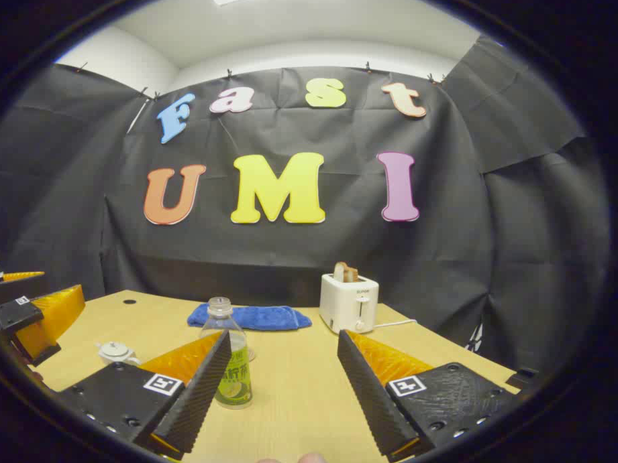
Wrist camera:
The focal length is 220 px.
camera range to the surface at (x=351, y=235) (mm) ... 755
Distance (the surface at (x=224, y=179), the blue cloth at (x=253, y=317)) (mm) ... 602
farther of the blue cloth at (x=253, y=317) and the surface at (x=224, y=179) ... surface at (x=224, y=179)
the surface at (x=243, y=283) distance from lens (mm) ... 740
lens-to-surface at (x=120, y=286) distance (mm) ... 750
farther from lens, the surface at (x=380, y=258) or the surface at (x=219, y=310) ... surface at (x=380, y=258)
